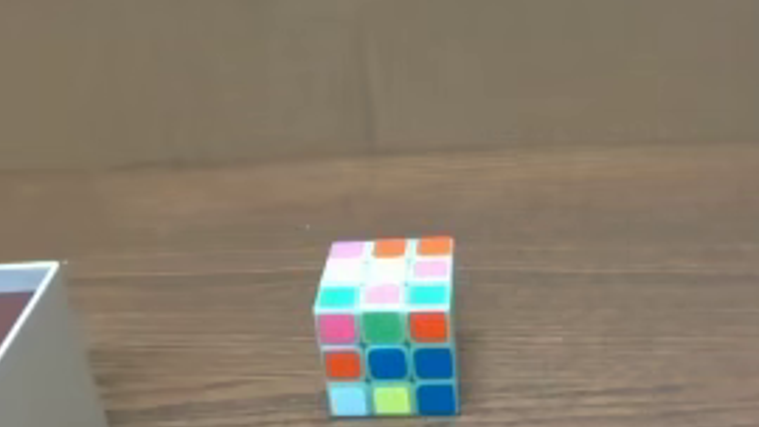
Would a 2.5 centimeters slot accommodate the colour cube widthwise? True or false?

false

